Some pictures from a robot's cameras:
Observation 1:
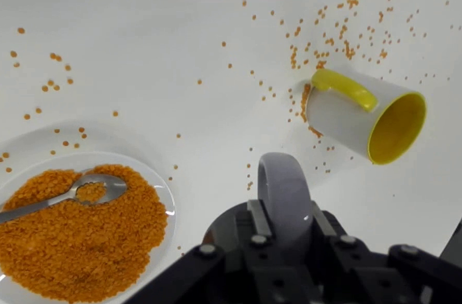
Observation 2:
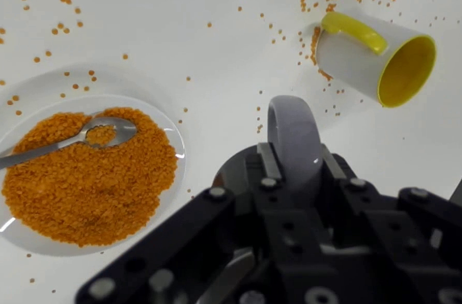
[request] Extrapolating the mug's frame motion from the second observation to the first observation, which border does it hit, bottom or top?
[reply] bottom
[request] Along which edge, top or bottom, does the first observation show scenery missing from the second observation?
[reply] top
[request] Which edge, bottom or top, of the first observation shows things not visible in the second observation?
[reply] top
